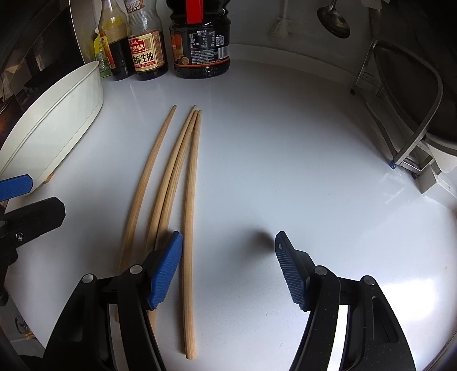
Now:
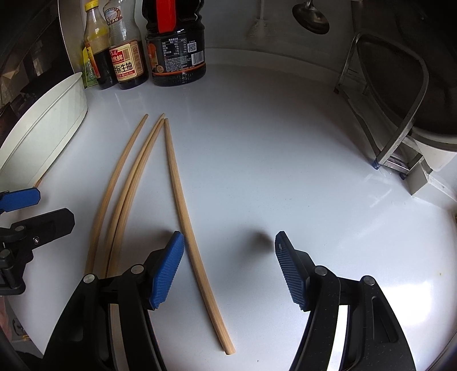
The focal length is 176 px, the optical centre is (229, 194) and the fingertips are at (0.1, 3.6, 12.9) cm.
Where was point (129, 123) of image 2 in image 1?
[144, 116]
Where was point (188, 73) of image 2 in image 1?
[213, 67]
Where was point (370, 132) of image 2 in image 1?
[388, 135]
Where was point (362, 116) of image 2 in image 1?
[380, 119]
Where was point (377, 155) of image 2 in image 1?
[394, 156]
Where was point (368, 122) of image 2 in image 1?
[385, 125]
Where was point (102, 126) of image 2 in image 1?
[119, 118]
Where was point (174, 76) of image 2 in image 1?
[200, 68]
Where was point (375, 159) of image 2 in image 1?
[392, 160]
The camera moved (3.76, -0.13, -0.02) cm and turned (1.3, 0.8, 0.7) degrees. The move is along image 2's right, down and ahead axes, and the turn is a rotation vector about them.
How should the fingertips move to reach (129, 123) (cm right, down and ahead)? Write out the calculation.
In image 1: (144, 116)
Lens distortion: too large to triangulate
Depth by eye ≈ 19.8 cm
Right of the camera ≈ -13.7 cm
Down from the camera ≈ -9.7 cm
From the fingertips = (right, down, depth) - fingertips = (-13.7, -9.7, 19.8) - (0.1, 3.6, 12.9) = (-13.8, -13.3, 6.9) cm
Between the fingers? no
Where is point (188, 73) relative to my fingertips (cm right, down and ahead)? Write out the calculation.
In image 1: (213, 67)
Lens distortion: too large to triangulate
Depth by eye ≈ 23.5 cm
Right of the camera ≈ -6.9 cm
Down from the camera ≈ -20.0 cm
From the fingertips = (right, down, depth) - fingertips = (-6.9, -20.0, 23.5) - (0.1, 3.6, 12.9) = (-7.0, -23.6, 10.6) cm
Between the fingers? no
